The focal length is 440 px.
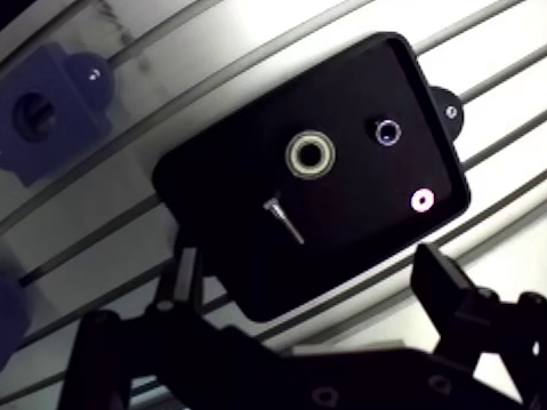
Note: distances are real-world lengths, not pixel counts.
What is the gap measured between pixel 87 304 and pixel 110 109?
0.170 m

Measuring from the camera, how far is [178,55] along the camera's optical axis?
0.279m

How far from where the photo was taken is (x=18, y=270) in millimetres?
326

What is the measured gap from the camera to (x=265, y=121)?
0.297 m

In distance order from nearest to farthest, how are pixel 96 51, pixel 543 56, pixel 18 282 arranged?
pixel 96 51 < pixel 543 56 < pixel 18 282

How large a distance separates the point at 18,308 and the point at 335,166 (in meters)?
0.289

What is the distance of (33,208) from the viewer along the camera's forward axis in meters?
0.313

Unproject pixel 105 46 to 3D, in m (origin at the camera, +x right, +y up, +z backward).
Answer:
(-0.114, 0.110, -0.272)

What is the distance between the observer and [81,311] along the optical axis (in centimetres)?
34.7

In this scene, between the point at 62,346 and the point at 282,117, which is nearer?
the point at 282,117

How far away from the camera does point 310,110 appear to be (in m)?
0.296

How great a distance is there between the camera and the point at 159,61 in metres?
0.279

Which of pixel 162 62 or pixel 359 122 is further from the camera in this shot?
pixel 359 122

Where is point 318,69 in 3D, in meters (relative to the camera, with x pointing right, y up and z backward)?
(0.030, 0.090, -0.280)

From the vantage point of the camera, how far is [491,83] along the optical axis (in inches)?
12.09

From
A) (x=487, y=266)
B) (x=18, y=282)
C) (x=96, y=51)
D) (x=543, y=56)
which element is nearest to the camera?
(x=96, y=51)

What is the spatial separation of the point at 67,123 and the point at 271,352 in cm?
23.0

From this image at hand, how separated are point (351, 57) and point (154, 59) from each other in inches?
5.16

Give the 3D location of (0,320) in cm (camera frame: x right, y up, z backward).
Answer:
(-22.9, -9.9, -30.9)

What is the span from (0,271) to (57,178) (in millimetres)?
110

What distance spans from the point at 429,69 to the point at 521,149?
11.1cm

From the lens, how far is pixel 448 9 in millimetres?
281
